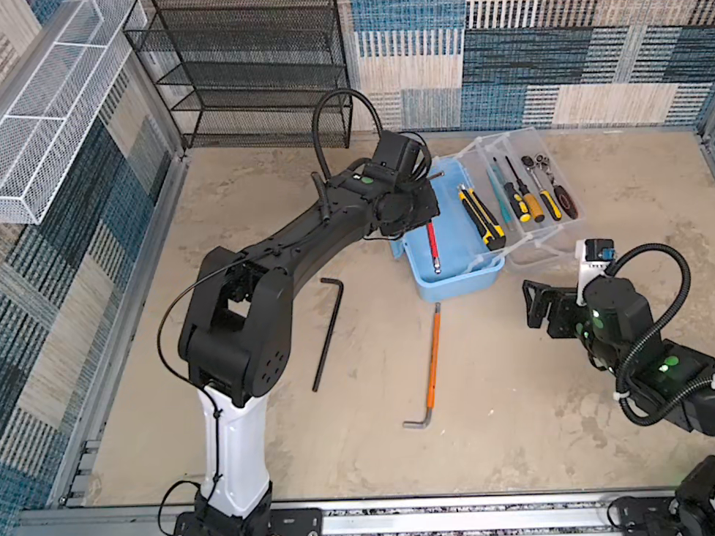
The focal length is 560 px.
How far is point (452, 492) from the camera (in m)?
0.792
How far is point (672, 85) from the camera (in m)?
1.187
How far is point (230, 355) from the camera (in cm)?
52.1
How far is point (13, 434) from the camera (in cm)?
76.9
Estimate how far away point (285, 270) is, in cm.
54.5
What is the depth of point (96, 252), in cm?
96.4
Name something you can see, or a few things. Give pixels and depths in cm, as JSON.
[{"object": "white wire mesh basket", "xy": [20, 164], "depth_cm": 72.7}, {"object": "black mesh shelf rack", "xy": [236, 63], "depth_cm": 112.6}]
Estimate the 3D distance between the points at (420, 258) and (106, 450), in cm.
55.9
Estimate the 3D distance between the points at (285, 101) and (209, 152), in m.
0.209
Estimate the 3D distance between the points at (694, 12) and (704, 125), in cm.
30.0
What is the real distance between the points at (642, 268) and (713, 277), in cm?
12.5
